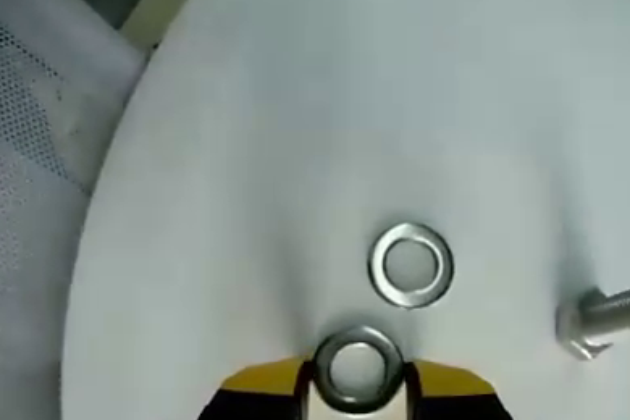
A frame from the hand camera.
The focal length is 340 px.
breadth of the small washer located at (406, 231) - 3.5 cm
the small washer located at (406, 231) depth - 14.3 cm
